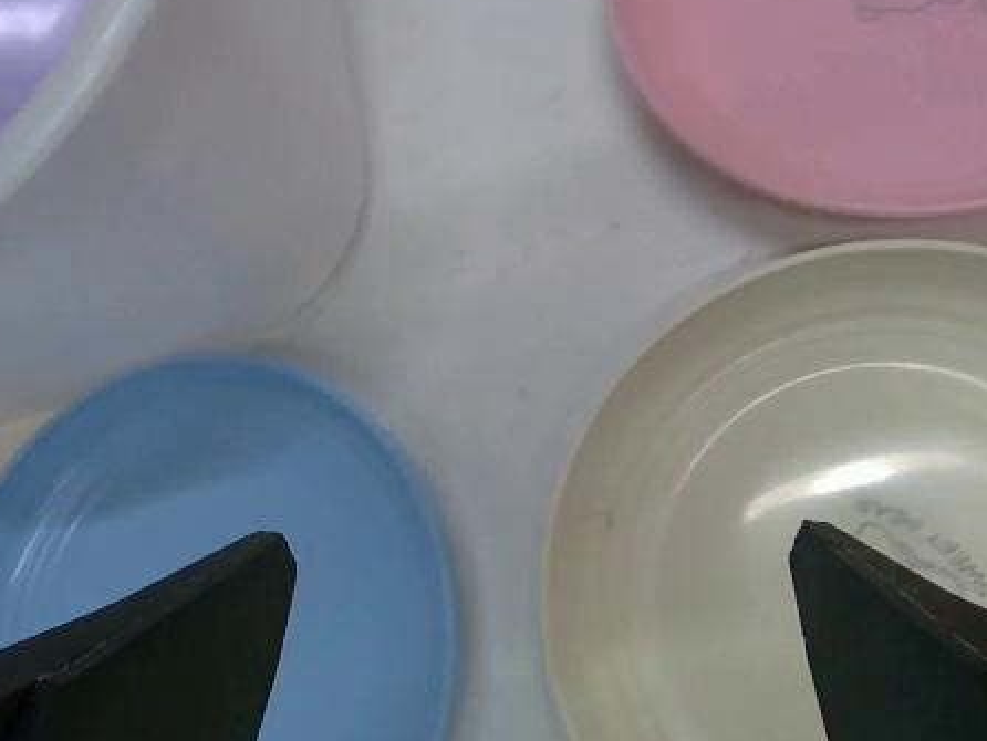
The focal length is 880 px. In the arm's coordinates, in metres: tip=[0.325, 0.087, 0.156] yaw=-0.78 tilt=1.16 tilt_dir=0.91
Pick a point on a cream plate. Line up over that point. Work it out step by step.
Cream plate: pixel (961, 405)
Spot straight below the gripper: (670, 604)
Gap right in the picture ≈ 0.092 m
Gap up in the picture ≈ 0.055 m
Picture right, in the arm's axes = (cos(yaw), sin(yaw)) = (cos(-0.78), sin(-0.78)) = (0.711, -0.703)
Picture up, in the arm's axes = (-sin(yaw), cos(yaw)) = (0.703, 0.711)
Move = gap right * picture right + gap up * picture up = 0.092 * (0.711, -0.703) + 0.055 * (0.703, 0.711) = (0.104, -0.026) m
Goal = tip + move = (0.325, 0.087) + (0.104, -0.026) = (0.429, 0.061) m
Length of the move = sqrt(0.104^2 + (-0.026)^2) = 0.107 m
Lined up already (within 0.02 m)? 0.107 >= 0.02, so no
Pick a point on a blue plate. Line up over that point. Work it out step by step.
Blue plate: pixel (195, 454)
Spot straight below the gripper: (670, 604)
Gap right in the picture ≈ -0.172 m
Gap up in the picture ≈ 0.060 m
Picture right, in the arm's axes = (cos(yaw), sin(yaw)) = (cos(-0.78), sin(-0.78)) = (0.711, -0.703)
Picture up, in the arm's axes = (-sin(yaw), cos(yaw)) = (0.703, 0.711)
Move = gap right * picture right + gap up * picture up = -0.172 * (0.711, -0.703) + 0.060 * (0.703, 0.711) = (-0.080, 0.164) m
Goal = tip + move = (0.325, 0.087) + (-0.080, 0.164) = (0.245, 0.251) m
Length of the move = sqrt((-0.080)^2 + 0.164^2) = 0.182 m
Lined up already (within 0.02 m)? 0.182 >= 0.02, so no
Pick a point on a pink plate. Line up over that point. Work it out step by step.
Pink plate: pixel (884, 56)
Spot straight below the gripper: (670, 604)
Gap right in the picture ≈ 0.082 m
Gap up in the picture ≈ 0.177 m
Picture right, in the arm's axes = (cos(yaw), sin(yaw)) = (cos(-0.78), sin(-0.78)) = (0.711, -0.703)
Picture up, in the arm's axes = (-sin(yaw), cos(yaw)) = (0.703, 0.711)
Move = gap right * picture right + gap up * picture up = 0.082 * (0.711, -0.703) + 0.177 * (0.703, 0.711) = (0.183, 0.068) m
Goal = tip + move = (0.325, 0.087) + (0.183, 0.068) = (0.508, 0.155) m
Length of the move = sqrt(0.183^2 + 0.068^2) = 0.195 m
Lined up already (within 0.02 m)? 0.195 >= 0.02, so no
